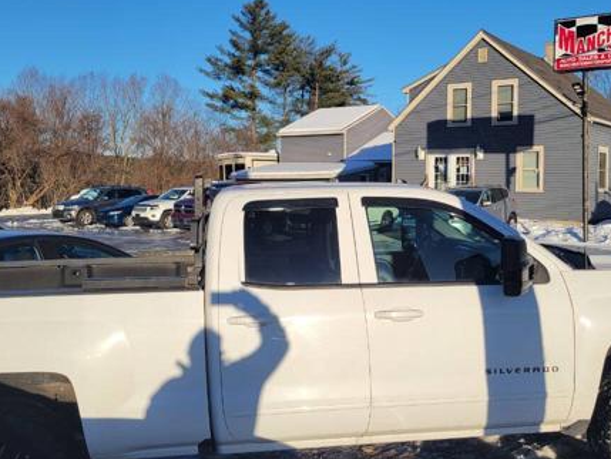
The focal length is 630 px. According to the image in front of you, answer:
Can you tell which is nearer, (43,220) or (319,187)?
(319,187)

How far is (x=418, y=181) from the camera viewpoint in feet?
92.2

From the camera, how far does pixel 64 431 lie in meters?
3.54

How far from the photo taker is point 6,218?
32061 mm

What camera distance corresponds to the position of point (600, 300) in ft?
12.3

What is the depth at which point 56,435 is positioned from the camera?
350 centimetres

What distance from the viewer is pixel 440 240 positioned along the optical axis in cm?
421

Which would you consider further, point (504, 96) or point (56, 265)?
point (504, 96)

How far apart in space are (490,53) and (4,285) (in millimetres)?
25914

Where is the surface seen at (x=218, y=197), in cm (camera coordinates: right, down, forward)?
(-52, -19, 380)

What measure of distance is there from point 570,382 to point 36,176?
40.8m

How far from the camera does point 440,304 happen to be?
143 inches

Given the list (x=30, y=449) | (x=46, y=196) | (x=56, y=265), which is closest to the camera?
(x=30, y=449)

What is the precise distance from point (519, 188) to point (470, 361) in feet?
79.0

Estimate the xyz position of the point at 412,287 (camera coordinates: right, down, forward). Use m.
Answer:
(0.62, 0.33, 3.67)

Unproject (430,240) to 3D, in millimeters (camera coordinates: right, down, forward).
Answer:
(835, 70, 4192)

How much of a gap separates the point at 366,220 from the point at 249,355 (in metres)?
1.01

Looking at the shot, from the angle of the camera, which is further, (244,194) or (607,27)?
(607,27)

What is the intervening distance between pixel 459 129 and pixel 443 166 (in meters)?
1.78

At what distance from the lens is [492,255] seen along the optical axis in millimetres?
3921

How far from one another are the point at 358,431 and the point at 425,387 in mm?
454

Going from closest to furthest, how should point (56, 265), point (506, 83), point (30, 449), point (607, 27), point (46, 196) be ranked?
1. point (30, 449)
2. point (56, 265)
3. point (607, 27)
4. point (506, 83)
5. point (46, 196)

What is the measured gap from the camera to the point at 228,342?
345 cm
